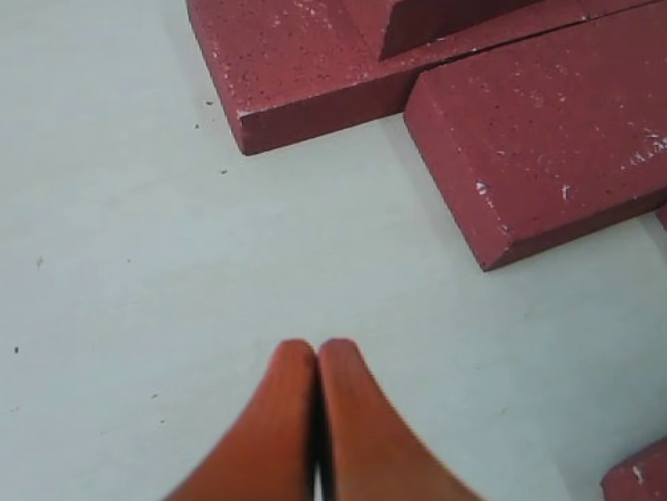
Operator: Could you estimate how far the spot at 307,278 is from the camera?
Options: 0.854 m | 0.389 m | 1.875 m
Robot: 0.389 m
Operator: Work out how far the spot at 184,72 is from the camera's viewpoint.
Options: 0.433 m | 0.618 m
Robot: 0.433 m
Operator: does the spot at 595,372 sit further than 0.2 m away from the lens
Options: No | Yes
Robot: Yes
Operator: how much farther is the spot at 638,408 compared to the spot at 320,403
Options: 0.134 m | 0.284 m
Robot: 0.284 m
Operator: From the camera, how far is the spot at 482,95?
Options: 0.716 m | 0.390 m
Robot: 0.390 m
